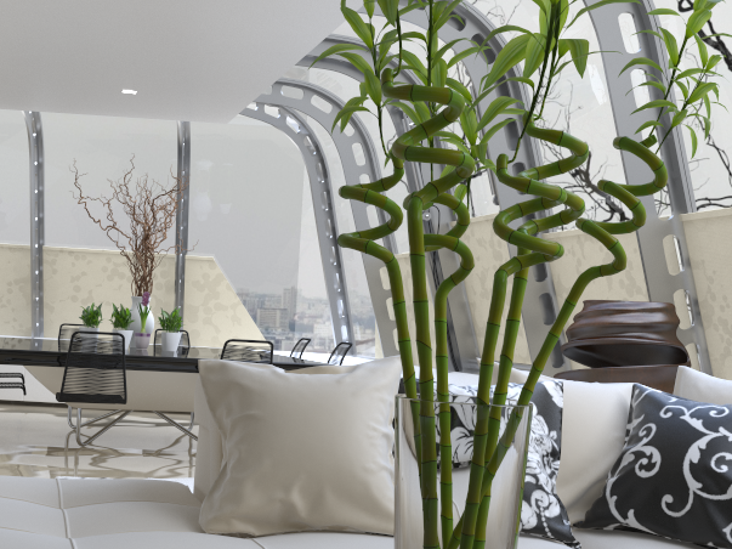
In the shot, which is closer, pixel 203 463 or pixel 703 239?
pixel 203 463

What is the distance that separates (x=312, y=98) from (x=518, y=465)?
29.8ft

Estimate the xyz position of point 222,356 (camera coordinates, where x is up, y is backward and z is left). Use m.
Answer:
(-0.55, -7.20, 0.96)

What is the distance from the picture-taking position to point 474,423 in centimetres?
148

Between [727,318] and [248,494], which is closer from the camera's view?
[248,494]

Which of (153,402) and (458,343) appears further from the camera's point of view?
(458,343)

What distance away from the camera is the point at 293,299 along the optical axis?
1195 cm

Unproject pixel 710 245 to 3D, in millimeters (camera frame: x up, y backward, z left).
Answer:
(143, -5567, -1758)

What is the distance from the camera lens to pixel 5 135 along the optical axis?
1133cm

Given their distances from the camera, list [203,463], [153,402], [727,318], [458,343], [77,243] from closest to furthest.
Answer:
[203,463], [727,318], [153,402], [458,343], [77,243]

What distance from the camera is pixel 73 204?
1157 cm

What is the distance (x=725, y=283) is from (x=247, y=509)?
3494 millimetres

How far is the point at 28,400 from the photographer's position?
1131 cm

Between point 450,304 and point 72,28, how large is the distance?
353 centimetres

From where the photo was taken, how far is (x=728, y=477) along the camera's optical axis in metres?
2.94

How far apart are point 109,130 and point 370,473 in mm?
9111

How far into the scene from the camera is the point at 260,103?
1068cm

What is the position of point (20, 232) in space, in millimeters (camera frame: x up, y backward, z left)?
(454, -11610, 3757)

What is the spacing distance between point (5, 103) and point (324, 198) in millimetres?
3472

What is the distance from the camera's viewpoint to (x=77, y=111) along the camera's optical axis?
395 inches

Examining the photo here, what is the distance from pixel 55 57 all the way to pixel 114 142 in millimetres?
3458

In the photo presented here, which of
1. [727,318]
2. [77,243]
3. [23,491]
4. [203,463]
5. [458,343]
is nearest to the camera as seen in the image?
[23,491]

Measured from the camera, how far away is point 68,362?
6.92 m
